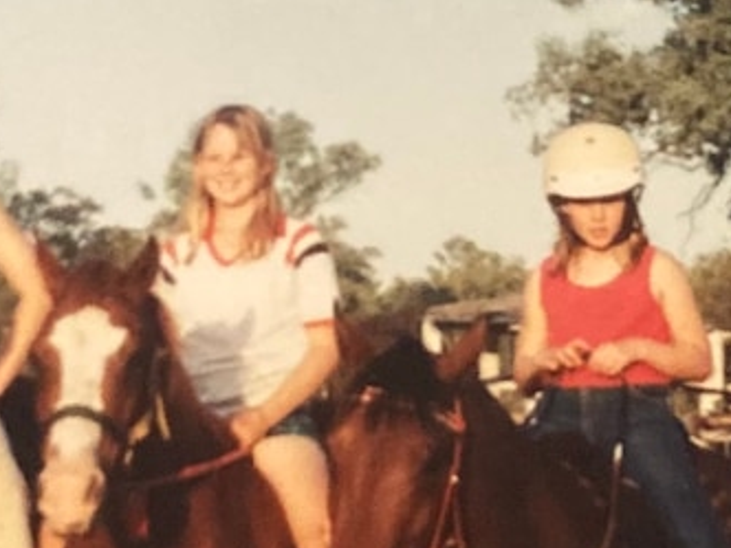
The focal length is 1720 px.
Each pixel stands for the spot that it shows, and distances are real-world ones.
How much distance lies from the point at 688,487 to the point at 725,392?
2.40 metres

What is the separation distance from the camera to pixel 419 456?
12.5 ft

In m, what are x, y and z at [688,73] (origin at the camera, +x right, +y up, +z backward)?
(1.42, 0.89, -7.57)

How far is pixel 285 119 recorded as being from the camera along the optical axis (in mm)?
6481

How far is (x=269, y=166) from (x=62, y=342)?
109cm

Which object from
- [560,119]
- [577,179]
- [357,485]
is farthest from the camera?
[560,119]

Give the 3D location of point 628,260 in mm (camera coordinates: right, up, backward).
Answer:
(755, 40, -4909)

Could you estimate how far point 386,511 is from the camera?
376 cm

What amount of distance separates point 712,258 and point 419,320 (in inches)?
84.4

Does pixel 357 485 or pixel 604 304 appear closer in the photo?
pixel 357 485

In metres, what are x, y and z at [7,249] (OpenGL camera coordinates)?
(-1.04, 0.07, -5.17)

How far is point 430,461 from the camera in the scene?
384cm

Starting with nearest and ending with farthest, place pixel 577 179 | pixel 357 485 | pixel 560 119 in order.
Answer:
1. pixel 357 485
2. pixel 577 179
3. pixel 560 119

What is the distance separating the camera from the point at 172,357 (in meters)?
4.75

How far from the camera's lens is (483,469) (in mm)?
4029

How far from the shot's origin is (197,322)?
5.35 meters

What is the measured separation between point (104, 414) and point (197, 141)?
119 centimetres

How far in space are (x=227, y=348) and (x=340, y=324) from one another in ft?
4.09

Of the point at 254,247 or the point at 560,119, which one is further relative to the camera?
the point at 560,119

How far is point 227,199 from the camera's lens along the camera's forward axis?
5271 mm

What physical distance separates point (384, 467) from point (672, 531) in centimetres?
119

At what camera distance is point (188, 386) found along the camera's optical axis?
190 inches

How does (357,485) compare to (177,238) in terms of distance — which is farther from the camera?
(177,238)
